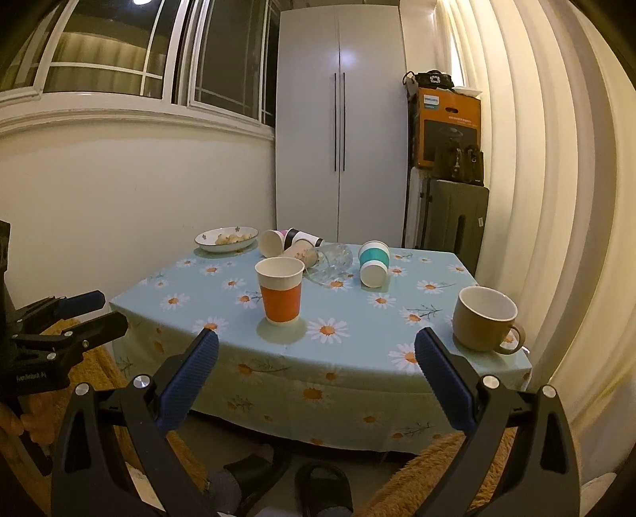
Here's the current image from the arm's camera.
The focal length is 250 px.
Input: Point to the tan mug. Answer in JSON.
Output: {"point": [486, 324]}
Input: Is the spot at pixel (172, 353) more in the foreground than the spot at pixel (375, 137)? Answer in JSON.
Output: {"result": true}
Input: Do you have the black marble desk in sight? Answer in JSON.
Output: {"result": false}
